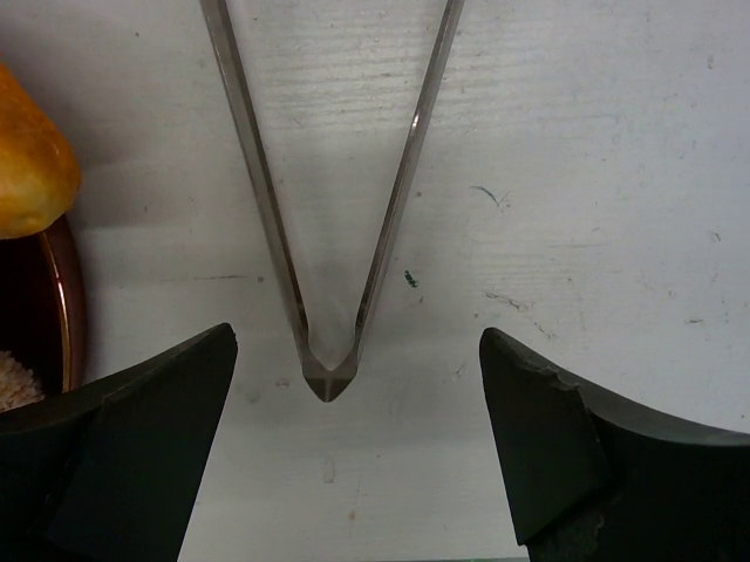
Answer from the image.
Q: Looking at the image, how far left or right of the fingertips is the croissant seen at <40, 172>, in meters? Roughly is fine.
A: Left: 0.08 meters.
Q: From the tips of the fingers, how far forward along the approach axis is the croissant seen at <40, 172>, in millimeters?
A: 9 millimeters.
